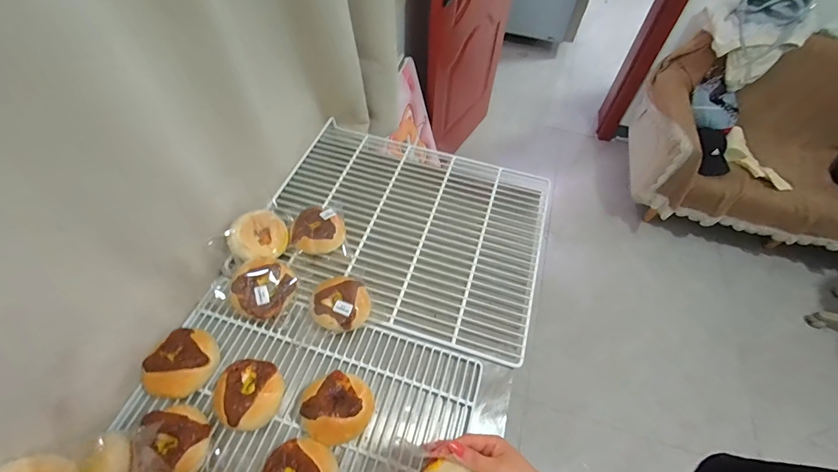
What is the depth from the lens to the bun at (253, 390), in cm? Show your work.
Edge pixels: (248, 358), (248, 431)
Actual span across the line of sight: about 11.6 cm
Span in pixels = 431 - 358 = 73 px
Focal length: about 370 px
Depth = focal length * actual span / span in pixels = 370 * 11.6 / 73 = 58.8 cm
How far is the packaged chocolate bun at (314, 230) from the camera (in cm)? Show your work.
Edge pixels: (290, 231), (346, 231)
Actual span across the line of sight: about 11.6 cm
Span in pixels = 346 - 290 = 56 px
Depth = focal length * actual span / span in pixels = 370 * 11.6 / 56 = 76.6 cm
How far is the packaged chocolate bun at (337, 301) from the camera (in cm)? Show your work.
Edge pixels: (311, 304), (371, 304)
Actual span across the line of sight: about 11.2 cm
Span in pixels = 371 - 311 = 60 px
Depth = focal length * actual span / span in pixels = 370 * 11.2 / 60 = 69.1 cm
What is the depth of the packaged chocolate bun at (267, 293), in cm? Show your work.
Edge pixels: (229, 288), (296, 288)
Actual span across the line of sight: about 12.5 cm
Span in pixels = 296 - 229 = 67 px
Depth = focal length * actual span / span in pixels = 370 * 12.5 / 67 = 69.0 cm
